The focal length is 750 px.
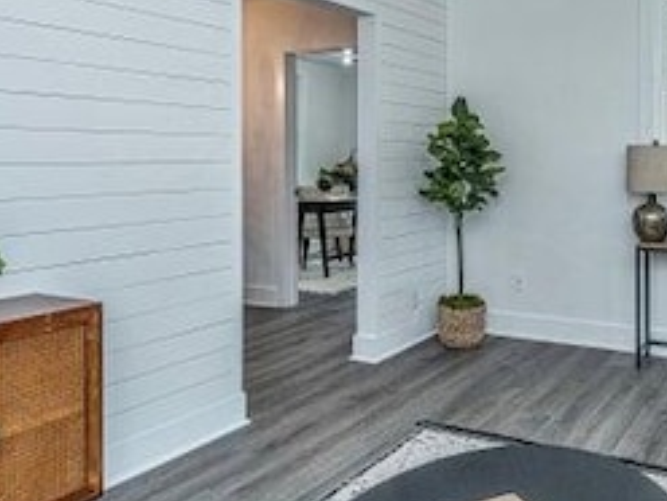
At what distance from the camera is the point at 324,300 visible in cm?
667

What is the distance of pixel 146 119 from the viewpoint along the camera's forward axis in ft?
10.5

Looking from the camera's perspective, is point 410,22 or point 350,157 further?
point 350,157

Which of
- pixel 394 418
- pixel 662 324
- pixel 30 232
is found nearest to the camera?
pixel 30 232

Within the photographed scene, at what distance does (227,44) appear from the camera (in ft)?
11.5

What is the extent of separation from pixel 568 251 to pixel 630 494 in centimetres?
319

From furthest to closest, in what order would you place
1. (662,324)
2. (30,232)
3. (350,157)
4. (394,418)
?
(350,157) > (662,324) > (394,418) > (30,232)

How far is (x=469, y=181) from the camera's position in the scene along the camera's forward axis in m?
4.78

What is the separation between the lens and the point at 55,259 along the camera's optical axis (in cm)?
294

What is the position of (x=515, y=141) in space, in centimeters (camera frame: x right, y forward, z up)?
(125, 497, 75)

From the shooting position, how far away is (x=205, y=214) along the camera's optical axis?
3.51 m

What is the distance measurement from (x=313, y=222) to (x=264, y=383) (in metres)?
4.38

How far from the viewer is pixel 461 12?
5.10m

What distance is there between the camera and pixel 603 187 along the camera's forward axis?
15.2 ft

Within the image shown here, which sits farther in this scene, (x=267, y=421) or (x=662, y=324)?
(x=662, y=324)

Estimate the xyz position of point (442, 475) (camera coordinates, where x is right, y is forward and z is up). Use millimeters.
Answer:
(292, 1975, -562)

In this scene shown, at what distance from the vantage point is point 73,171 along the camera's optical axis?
2.97 m

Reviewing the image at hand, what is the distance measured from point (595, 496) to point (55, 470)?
1685 mm

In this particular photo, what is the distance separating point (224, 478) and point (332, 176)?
245 inches

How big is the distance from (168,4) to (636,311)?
3164 millimetres

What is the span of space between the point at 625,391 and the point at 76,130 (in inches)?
114

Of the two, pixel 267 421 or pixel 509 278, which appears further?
pixel 509 278

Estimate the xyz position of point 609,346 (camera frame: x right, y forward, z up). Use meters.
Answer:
(1.78, 4.69, -0.61)
